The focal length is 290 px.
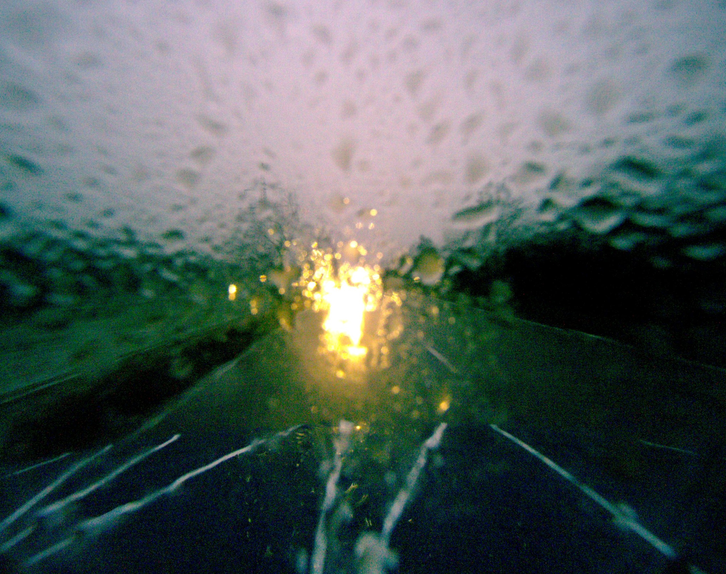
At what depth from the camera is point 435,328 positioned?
9132 mm

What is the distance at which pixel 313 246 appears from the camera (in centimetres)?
5419

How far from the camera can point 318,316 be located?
486 inches

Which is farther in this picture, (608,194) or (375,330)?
(608,194)

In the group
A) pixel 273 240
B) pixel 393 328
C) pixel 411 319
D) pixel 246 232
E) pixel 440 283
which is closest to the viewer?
pixel 393 328

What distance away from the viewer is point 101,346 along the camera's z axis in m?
19.2

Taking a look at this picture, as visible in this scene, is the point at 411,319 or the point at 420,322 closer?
the point at 420,322

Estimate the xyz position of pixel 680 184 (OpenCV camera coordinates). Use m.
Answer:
(12.46, -4.03, 11.88)

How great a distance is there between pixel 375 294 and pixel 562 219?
14564mm

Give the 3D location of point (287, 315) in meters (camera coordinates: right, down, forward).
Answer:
(-3.34, 1.26, 12.41)

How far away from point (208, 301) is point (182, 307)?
1458cm

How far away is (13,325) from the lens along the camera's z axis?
32.7 meters

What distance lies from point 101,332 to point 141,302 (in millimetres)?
49496

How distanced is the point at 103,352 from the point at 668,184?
99.2ft

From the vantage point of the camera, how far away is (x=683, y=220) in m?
10.8

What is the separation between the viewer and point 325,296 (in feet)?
84.3

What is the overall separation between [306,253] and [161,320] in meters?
27.4

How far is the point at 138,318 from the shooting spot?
3640 cm

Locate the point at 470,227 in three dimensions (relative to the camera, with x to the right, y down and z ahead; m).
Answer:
(11.81, -6.62, 32.19)

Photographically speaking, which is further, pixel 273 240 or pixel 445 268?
pixel 445 268

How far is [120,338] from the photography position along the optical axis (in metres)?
22.0

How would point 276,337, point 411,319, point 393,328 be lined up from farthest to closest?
point 411,319 → point 393,328 → point 276,337

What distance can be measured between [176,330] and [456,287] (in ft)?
87.4
